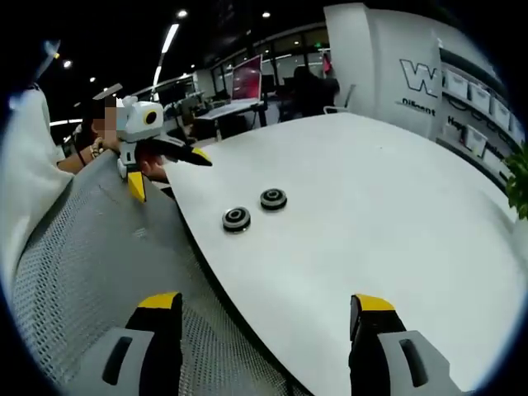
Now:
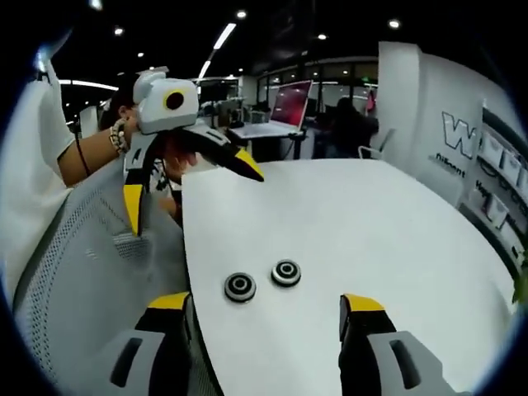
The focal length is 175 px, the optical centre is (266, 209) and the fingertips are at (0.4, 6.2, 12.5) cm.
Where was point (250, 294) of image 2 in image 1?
[245, 220]
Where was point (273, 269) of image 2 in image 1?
[261, 197]
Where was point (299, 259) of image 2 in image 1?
[282, 189]
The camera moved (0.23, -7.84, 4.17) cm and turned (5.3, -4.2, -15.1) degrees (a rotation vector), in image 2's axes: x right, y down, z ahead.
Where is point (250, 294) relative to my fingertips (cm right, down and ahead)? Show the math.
Same point in image 1: (245, 220)
Lens distortion: too large to triangulate
Depth ≈ 20.7 cm
Right of the camera ≈ -2.1 cm
Down from the camera ≈ 11.0 cm
Offset = (right, down, depth) - fingertips = (-2.1, 11.0, 20.7) - (0.4, 6.2, 12.5) = (-2.5, 4.8, 8.2) cm
Between the fingers? no
